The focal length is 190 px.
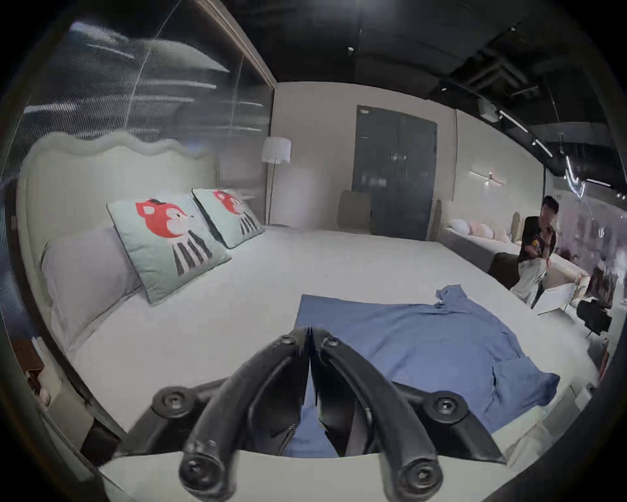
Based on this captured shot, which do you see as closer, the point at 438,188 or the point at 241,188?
the point at 241,188

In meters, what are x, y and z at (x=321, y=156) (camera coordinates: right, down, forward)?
(0.114, -1.475, 2.653)

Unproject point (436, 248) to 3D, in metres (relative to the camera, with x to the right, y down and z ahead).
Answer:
(0.933, -0.017, 1.214)

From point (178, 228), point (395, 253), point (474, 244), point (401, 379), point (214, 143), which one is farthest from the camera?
point (474, 244)

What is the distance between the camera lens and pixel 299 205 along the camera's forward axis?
290.8cm

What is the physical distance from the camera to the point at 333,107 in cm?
238.2

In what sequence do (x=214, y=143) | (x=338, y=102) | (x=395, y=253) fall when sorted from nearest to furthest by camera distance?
(x=395, y=253) → (x=214, y=143) → (x=338, y=102)

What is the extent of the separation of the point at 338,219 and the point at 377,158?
4.614 feet

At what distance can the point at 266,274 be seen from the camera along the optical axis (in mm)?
671

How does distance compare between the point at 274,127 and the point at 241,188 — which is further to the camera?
the point at 274,127

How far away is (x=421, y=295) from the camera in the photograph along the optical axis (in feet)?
1.898

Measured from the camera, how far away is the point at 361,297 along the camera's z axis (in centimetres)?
56.2

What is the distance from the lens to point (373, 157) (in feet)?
8.494

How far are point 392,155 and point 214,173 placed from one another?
256.1 centimetres

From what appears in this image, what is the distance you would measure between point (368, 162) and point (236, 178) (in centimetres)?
196.9

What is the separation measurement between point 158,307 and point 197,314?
136 millimetres

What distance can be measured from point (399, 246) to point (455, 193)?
2.583 m

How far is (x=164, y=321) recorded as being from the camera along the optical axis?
353 millimetres

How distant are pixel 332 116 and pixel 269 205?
177.9cm

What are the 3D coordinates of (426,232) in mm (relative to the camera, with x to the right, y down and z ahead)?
(1971, -321, 2879)

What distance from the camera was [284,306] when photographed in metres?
0.496

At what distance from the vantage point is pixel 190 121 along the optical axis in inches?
37.19

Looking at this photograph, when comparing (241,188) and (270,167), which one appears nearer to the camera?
(241,188)
